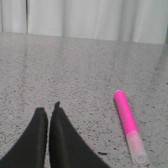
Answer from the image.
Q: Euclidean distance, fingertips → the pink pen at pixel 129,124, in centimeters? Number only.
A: 17.8
